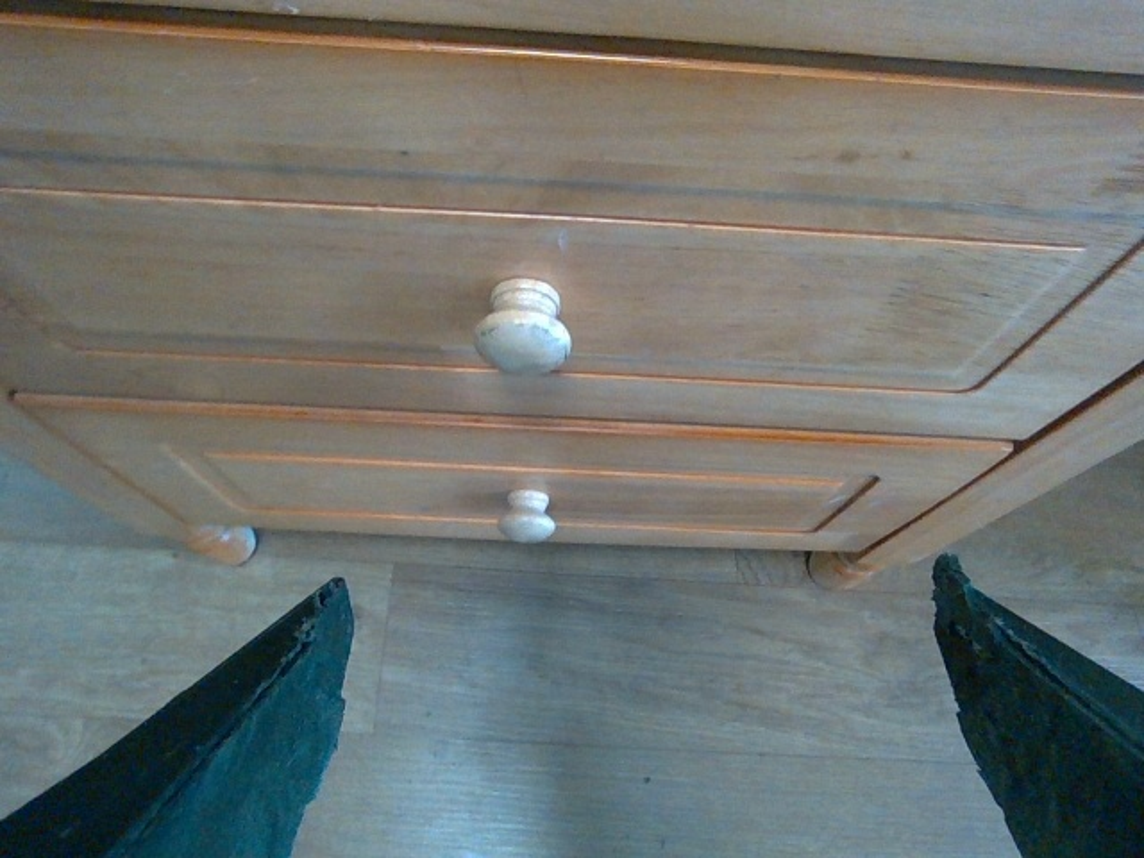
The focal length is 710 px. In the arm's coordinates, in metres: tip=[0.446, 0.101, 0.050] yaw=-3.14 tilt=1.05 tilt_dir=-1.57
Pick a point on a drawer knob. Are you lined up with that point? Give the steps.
Drawer knob: pixel (522, 338)
Where the gripper would land if lowered vertically: (574, 786)
Offset right in the image ≈ -0.021 m
Offset up in the image ≈ 0.076 m
Image right, in the arm's axes = (cos(yaw), sin(yaw)) = (cos(-3.14), sin(-3.14)) = (-1.000, -0.002)
Image up, in the arm's axes = (-sin(yaw), cos(yaw)) = (0.002, -1.000)
Move = offset right · image right + offset up · image up = -0.021 · (-1.000, -0.002) + 0.076 · (0.002, -1.000) = (0.021, -0.076) m
Goal = tip + move = (0.446, 0.101) + (0.021, -0.076) = (0.467, 0.025) m
Distance to move = √(0.021² + (-0.076)²) = 0.079 m
Lined up (within 0.02 m)? 0.079 ≥ 0.02, so no
